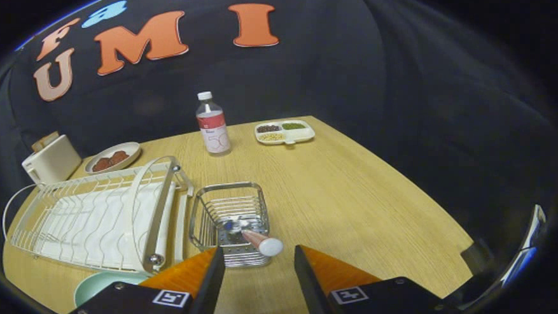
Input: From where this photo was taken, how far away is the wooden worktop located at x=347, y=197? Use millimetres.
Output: 333 mm.
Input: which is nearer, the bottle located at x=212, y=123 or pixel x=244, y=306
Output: Pixel x=244, y=306.
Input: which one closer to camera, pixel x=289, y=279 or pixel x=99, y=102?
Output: Pixel x=289, y=279.
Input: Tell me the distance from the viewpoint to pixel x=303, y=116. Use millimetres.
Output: 755 mm.
